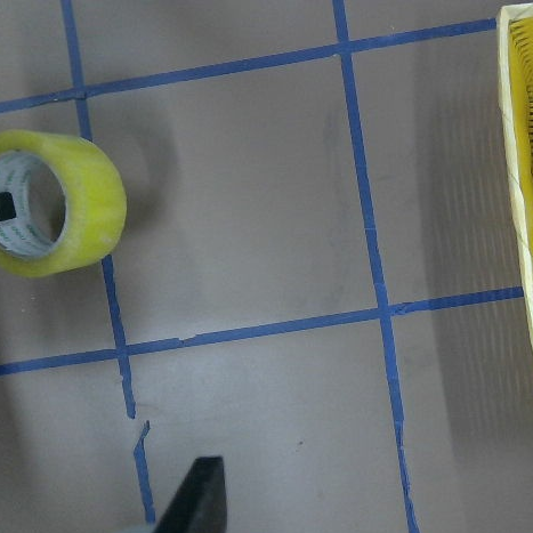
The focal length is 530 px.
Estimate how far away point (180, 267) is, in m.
0.482
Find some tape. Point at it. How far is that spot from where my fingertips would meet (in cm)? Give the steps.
Where the fingertips would meet: pixel (383, 466), depth: about 16.0 cm
Tape: pixel (13, 156), depth: about 42.1 cm
Forward = object depth - fingertip depth = 42.1 - 16.0 = 26.1 cm
Right of the fingertips: about -27.5 cm
Down from the fingertips: about -15.3 cm
Distance = sqrt(forward^2 + right^2 + down^2) = sqrt(26.1^2 + (-27.5)^2 + (-15.3)^2) = 40.9 cm
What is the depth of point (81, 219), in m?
0.406
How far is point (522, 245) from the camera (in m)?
0.404
